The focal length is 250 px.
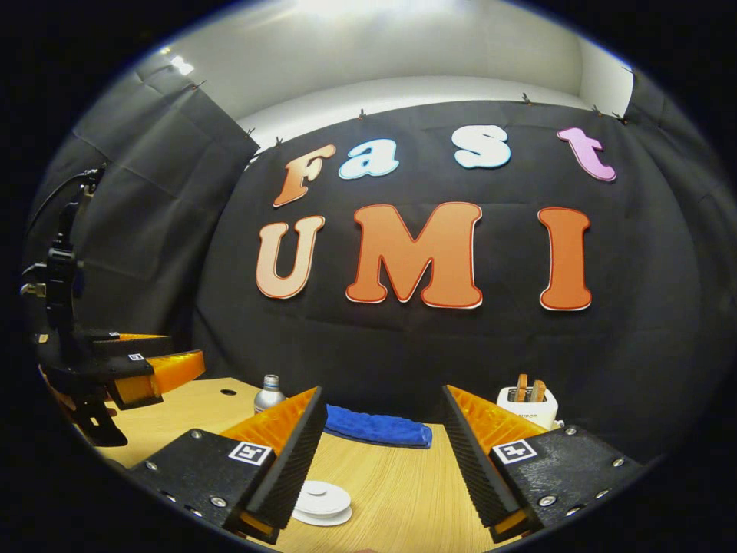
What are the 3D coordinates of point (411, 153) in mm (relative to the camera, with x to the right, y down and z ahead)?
(144, -480, 738)

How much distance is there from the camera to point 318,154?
96.2 cm

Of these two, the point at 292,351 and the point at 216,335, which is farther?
the point at 216,335

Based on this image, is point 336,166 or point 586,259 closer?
point 586,259

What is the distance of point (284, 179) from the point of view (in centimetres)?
98.7

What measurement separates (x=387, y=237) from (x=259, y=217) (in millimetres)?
614

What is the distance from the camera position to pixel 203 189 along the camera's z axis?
0.978m

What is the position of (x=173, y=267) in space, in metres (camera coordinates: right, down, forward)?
(-0.852, -0.051, 0.817)

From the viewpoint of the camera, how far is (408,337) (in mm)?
566

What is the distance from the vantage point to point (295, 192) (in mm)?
909

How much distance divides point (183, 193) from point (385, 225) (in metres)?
1.006

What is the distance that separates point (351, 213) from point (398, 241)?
8.11 inches

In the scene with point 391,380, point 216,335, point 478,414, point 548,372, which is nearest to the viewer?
point 478,414

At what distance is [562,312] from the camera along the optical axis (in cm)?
41.2

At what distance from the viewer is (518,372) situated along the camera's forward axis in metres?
0.434

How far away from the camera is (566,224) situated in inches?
17.54

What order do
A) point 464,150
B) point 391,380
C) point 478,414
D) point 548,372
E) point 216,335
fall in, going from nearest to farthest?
point 478,414, point 548,372, point 391,380, point 464,150, point 216,335

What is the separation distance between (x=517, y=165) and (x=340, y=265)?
633 millimetres

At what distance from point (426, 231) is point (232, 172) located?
125.5 cm

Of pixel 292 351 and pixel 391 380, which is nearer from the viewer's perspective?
pixel 391 380

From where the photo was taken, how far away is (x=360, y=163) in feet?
2.686

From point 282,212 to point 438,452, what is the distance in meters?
0.996

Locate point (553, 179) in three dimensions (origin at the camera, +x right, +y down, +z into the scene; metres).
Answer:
(0.516, -0.320, 0.493)
